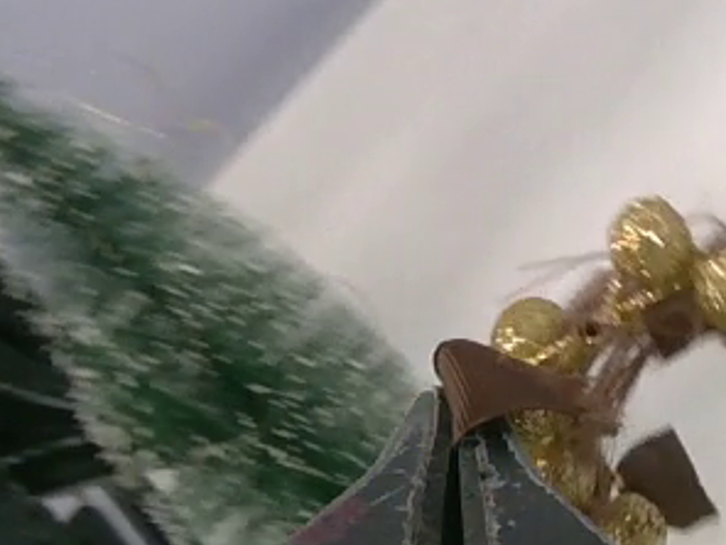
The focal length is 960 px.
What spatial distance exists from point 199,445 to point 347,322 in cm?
6.5

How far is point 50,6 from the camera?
2.462 feet

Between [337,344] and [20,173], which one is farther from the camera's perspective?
[337,344]

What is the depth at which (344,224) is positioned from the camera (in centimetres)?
73.0

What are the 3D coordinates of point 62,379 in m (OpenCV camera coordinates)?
(-0.111, 0.040, 0.374)

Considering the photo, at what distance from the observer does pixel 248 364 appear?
12.82 inches

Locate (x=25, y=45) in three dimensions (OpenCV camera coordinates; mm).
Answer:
(-250, -170, 753)

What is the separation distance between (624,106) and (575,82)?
0.047 meters

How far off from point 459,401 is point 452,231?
1.819 feet

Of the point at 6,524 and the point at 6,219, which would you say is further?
the point at 6,524

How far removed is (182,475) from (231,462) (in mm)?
17

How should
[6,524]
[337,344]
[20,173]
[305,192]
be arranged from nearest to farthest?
1. [20,173]
2. [337,344]
3. [6,524]
4. [305,192]

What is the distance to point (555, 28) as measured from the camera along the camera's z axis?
726 millimetres

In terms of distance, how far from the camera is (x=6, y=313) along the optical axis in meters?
0.371

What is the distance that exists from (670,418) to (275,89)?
51.5 centimetres

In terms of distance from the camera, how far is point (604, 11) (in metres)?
0.712

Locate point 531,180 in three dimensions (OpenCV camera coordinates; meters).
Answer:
(0.119, -0.065, 0.669)

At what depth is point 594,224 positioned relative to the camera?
0.626 m

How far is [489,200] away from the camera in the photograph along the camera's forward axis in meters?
0.677

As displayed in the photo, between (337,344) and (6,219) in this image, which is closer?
(6,219)

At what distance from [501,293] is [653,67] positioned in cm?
19.8

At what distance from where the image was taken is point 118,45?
0.798m

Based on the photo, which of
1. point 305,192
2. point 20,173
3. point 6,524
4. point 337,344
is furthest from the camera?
point 305,192
